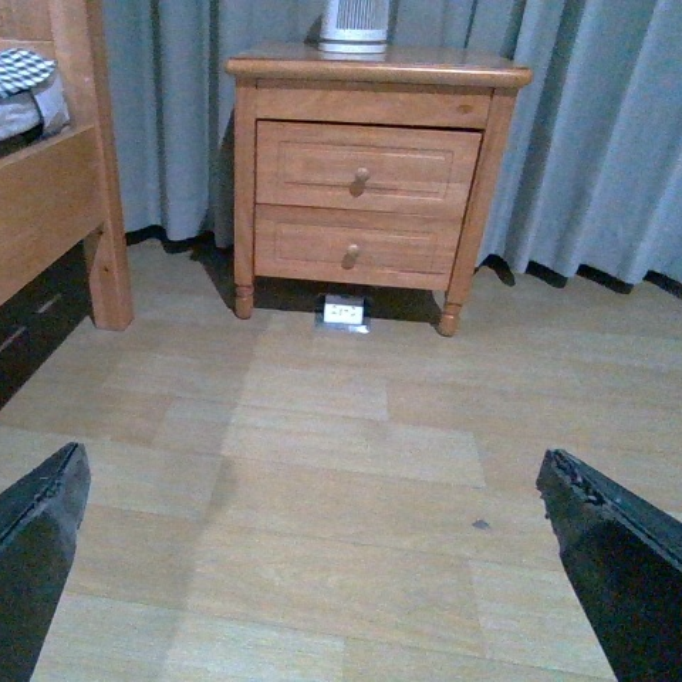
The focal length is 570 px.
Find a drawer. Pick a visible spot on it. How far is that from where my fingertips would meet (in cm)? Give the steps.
Where the fingertips would meet: pixel (310, 468), depth ~ 10.2 cm
Drawer: pixel (414, 171), depth ~ 97.3 cm
Ahead = object depth - fingertip depth = 97.3 - 10.2 = 87.1 cm
Right of the fingertips ~ 25.5 cm
Down from the fingertips ~ -32.7 cm
Total distance = sqrt(ahead**2 + right**2 + down**2) = sqrt(87.1**2 + 25.5**2 + (-32.7)**2) = 96.5 cm
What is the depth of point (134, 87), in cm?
125.8
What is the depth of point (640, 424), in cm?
92.5
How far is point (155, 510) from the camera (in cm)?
74.0
